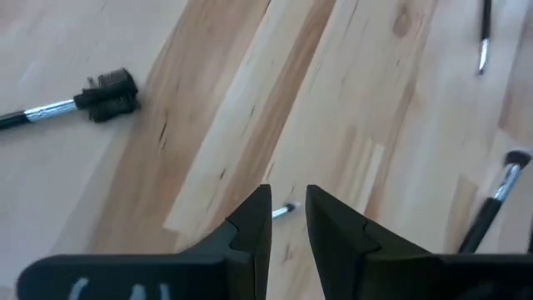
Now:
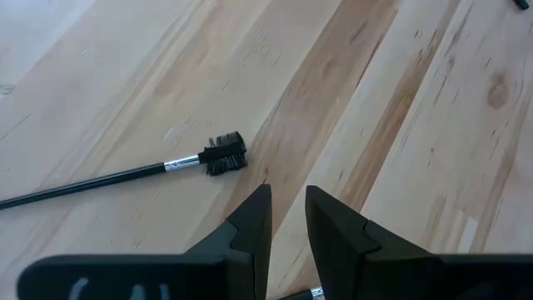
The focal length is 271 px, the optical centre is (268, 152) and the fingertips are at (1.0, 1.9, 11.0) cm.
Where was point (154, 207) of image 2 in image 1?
[22, 167]
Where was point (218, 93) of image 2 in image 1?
[92, 19]
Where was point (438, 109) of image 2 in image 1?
[348, 39]
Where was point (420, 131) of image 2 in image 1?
[331, 61]
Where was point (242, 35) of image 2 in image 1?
out of view
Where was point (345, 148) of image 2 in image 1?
[256, 81]
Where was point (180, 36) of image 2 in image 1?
out of view
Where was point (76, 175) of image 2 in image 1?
out of view
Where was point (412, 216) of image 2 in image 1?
[325, 148]
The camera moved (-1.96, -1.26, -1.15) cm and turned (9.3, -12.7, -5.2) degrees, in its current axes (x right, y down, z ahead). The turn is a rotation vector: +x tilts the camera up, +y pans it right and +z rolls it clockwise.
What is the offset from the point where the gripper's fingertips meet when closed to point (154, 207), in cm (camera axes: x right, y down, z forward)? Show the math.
Same point in image 1: (22, 167)
Lens distortion: small
Without the rotation = (22, 167) rotated by (-9.3, 12.7, 5.2) degrees = (110, 189)
Parallax in x = 110 - 154 = -44 px
Pixels from centre = 110 - 268 = -158 px
Depth = (focal length × move right - pixels from centre × move ahead) / parallax = (271 × (-1.96) - (-158) × (-1.15)) / (-44) = (-531.16 - 181.7) / (-44) = -712.86 / (-44) = 16.2 cm
Right of the camera = (x - centre x) × depth / focal length = (154 - 268) × 16.2 / 271 = -6.8 cm
Down from the camera = (y - centre y) × depth / focal length = (207 - 152) × 16.2 / 271 = 3.3 cm
From the fingertips = (right, down, depth) - fingertips = (-6.8, 3.3, 16.2) - (1.0, 1.9, 11.0) = (-7.8, 1.4, 5.2) cm
Is that point where the fingertips would close? no
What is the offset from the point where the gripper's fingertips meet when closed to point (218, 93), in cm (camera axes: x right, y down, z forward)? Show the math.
Same point in image 1: (92, 19)
Lens distortion: small
Without the rotation = (92, 19) rotated by (-9.3, 12.7, 5.2) degrees = (184, 70)
Parallax in x = 184 - 218 = -34 px
Pixels from centre = 184 - 268 = -84 px
Depth = (focal length × move right - pixels from centre × move ahead) / parallax = (271 × (-1.96) - (-84) × (-1.15)) / (-34) = (-531.16 - 96.6) / (-34) = -627.76 / (-34) = 18.5 cm
Right of the camera = (x - centre x) × depth / focal length = (218 - 268) × 18.5 / 271 = -3.4 cm
Down from the camera = (y - centre y) × depth / focal length = (93 - 152) × 18.5 / 271 = -4.0 cm
From the fingertips = (right, down, depth) - fingertips = (-3.4, -4.0, 18.5) - (1.0, 1.9, 11.0) = (-4.4, -5.9, 7.5) cm
Is that point where the fingertips would close? no
